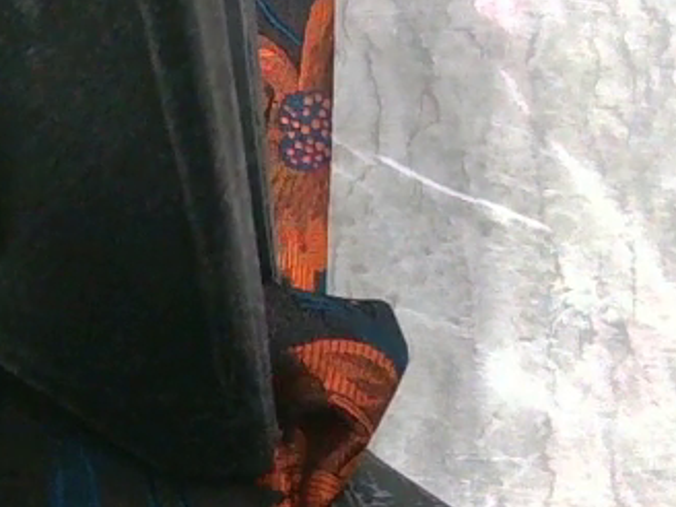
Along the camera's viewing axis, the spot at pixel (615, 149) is 6.7 inches out.
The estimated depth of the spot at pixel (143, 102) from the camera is 2.5 inches.
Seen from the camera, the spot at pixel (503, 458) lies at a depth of 6.3 inches.
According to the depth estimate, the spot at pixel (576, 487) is 6.4 inches from the camera.
